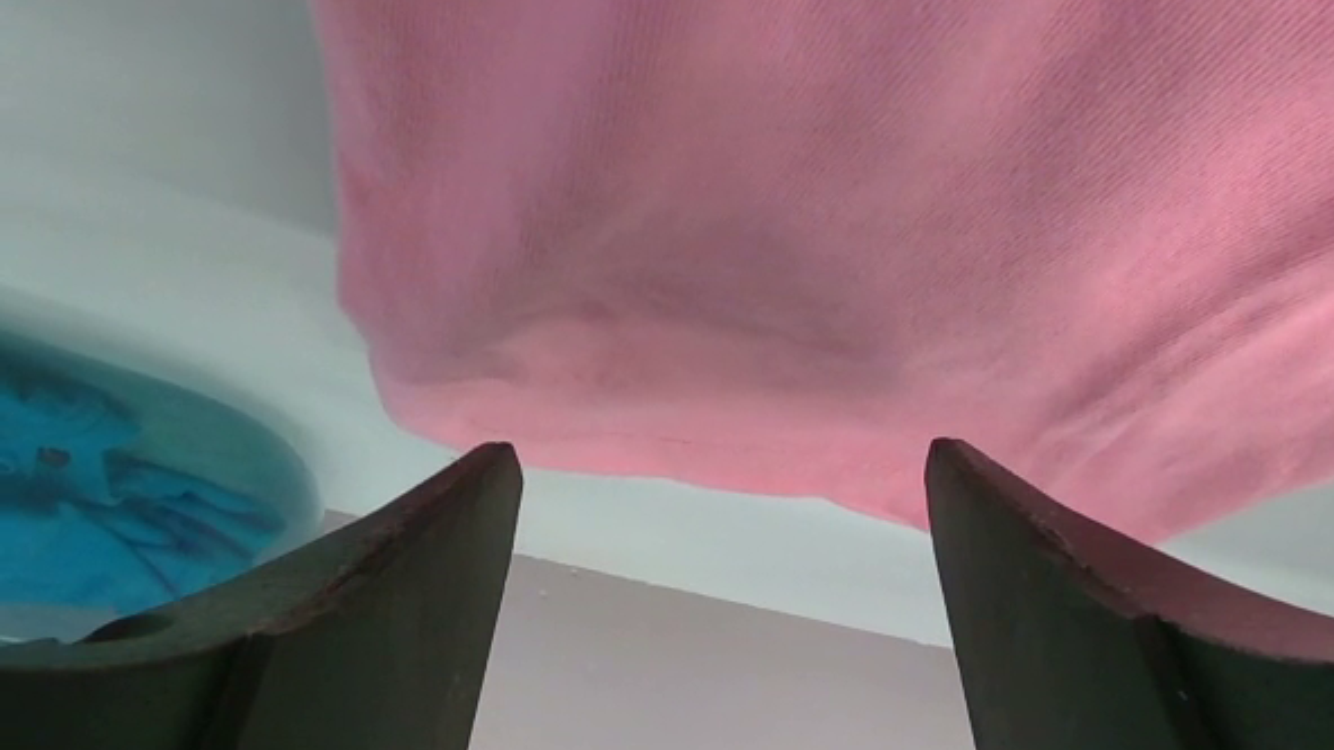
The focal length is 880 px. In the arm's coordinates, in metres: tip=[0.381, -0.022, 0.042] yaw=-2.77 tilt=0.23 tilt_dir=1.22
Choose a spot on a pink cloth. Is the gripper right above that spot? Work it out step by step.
Pink cloth: at (789, 145)
Spot straight below the gripper: (735, 356)
Gap right in the image ~ 0.007 m
Gap up in the image ~ 0.055 m
Image right, in the arm's axes = (cos(yaw), sin(yaw)) = (cos(-2.77), sin(-2.77)) = (-0.932, -0.363)
Image up, in the arm's axes = (-sin(yaw), cos(yaw)) = (0.363, -0.932)
Move = gap right * image right + gap up * image up = 0.007 * (-0.932, -0.363) + 0.055 * (0.363, -0.932) = (0.013, -0.054) m
Target = tip + move = (0.381, -0.022) + (0.013, -0.054) = (0.394, -0.076) m
Distance to move = sqrt(0.013**2 + (-0.054)**2) = 0.056 m
Lined up (within 0.02 m)? 0.056 >= 0.02, so no
